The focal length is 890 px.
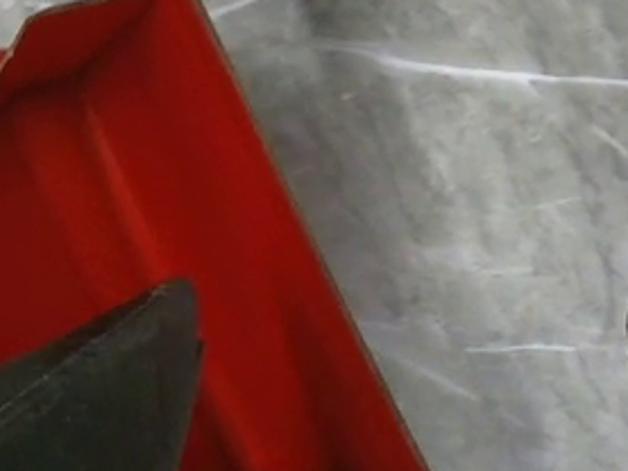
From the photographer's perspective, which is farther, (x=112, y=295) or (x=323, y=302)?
(x=112, y=295)

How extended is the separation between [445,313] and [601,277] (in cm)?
4.5

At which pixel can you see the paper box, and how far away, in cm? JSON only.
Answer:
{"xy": [44, 186], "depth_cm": 20.9}

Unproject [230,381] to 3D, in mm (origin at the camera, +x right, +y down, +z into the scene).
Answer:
(-19, 34, 217)

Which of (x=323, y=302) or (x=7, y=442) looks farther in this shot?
(x=323, y=302)

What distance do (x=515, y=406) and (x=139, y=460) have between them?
0.153 meters

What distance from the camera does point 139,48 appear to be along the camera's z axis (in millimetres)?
185

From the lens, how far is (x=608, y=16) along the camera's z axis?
0.742 ft

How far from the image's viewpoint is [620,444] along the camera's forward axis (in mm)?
253

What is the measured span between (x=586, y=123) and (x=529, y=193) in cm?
2.4

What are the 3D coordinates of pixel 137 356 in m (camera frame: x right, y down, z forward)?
(-0.023, 0.016, 0.122)

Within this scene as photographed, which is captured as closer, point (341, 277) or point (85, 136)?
point (85, 136)

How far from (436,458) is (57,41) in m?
0.153

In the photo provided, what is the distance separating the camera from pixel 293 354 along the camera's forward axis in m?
0.193

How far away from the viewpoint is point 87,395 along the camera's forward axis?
108mm

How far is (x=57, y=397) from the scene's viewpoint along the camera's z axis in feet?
0.328

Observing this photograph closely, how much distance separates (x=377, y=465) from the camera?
0.187 m

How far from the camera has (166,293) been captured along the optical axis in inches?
5.56
